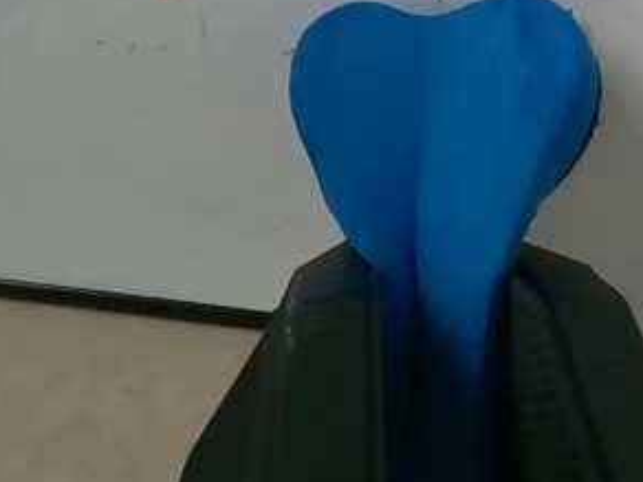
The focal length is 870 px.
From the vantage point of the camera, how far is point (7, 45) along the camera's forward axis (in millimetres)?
120

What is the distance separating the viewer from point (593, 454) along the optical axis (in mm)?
65

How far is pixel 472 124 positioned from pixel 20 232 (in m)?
0.08

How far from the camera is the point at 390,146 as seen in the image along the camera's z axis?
94 mm

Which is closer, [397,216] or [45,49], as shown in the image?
[397,216]

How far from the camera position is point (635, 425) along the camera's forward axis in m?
0.07

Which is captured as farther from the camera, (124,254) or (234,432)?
(124,254)

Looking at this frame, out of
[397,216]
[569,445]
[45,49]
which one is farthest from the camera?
[45,49]

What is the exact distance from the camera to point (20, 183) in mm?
136

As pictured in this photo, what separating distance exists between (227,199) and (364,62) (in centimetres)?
3.9

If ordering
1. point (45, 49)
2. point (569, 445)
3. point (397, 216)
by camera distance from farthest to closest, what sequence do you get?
1. point (45, 49)
2. point (397, 216)
3. point (569, 445)

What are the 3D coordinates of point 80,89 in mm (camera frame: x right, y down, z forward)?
(-34, -22, 122)

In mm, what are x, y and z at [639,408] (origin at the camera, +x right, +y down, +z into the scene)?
(25, 13, 67)

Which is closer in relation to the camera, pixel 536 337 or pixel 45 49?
pixel 536 337

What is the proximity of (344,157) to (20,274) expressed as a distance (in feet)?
0.26

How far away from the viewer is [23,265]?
5.86 inches

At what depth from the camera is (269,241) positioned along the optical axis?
0.434 feet

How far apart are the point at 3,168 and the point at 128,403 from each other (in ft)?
0.14

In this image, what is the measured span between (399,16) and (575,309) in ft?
0.14

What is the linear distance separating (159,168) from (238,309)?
0.03 meters

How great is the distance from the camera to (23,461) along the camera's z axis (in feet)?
0.47

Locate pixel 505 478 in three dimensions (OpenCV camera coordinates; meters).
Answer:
(0.018, 0.023, 0.084)

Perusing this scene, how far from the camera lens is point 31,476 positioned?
140 mm
